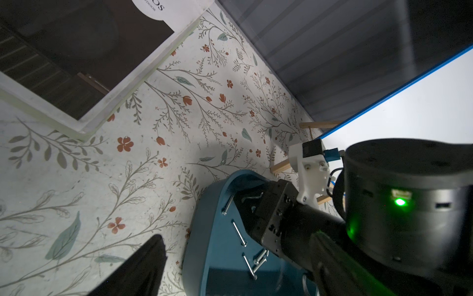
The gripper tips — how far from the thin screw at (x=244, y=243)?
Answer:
Around 7.4 in.
